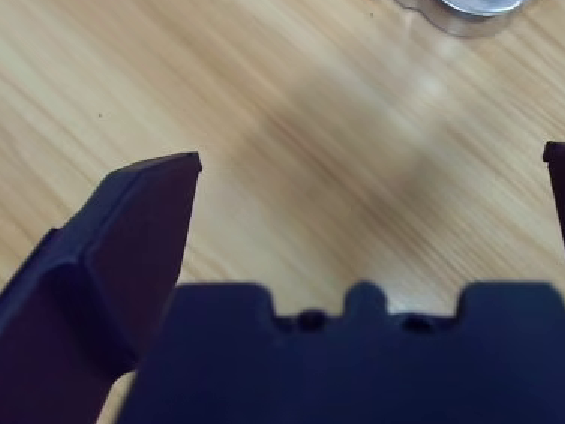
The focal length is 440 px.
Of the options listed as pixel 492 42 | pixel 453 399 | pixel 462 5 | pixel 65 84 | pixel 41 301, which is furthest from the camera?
pixel 65 84

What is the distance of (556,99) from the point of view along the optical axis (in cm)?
22.6

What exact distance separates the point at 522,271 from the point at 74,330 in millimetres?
211

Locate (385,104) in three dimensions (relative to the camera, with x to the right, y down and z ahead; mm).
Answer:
(57, -60, 238)

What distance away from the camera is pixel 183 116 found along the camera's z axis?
0.252m

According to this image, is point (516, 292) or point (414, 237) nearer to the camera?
point (516, 292)

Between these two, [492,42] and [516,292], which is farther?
[492,42]

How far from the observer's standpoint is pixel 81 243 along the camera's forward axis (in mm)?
80

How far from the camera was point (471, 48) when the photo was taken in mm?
235

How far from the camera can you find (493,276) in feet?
0.730

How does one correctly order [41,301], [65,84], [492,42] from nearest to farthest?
1. [41,301]
2. [492,42]
3. [65,84]

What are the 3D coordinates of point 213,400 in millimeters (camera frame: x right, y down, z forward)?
(-7, 19, 49)

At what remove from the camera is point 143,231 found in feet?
0.315

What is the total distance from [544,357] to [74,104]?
10.49 inches

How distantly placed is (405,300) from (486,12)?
155 millimetres

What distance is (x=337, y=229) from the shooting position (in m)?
0.235

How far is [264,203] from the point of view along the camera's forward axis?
24.2 cm

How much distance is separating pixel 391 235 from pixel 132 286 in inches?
6.44

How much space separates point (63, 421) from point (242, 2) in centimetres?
23.3

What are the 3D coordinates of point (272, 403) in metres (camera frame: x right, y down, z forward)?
(-0.001, 0.019, 0.048)

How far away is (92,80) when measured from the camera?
0.260 m

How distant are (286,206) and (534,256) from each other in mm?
135
